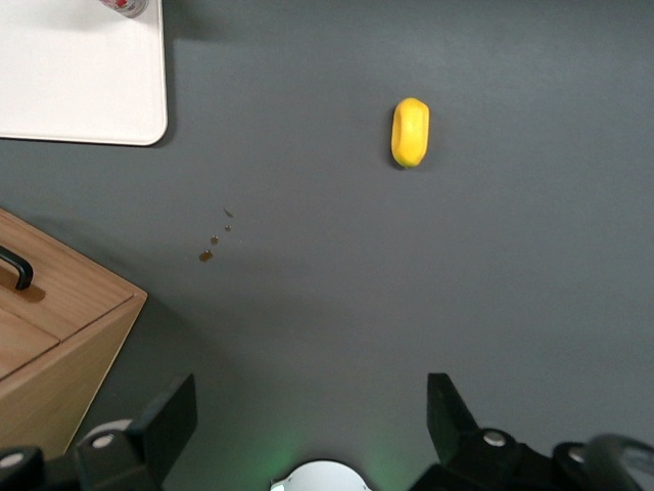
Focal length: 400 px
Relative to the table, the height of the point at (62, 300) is 0.112 m.
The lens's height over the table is 0.539 m.
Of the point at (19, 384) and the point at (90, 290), the point at (19, 384) is higher.
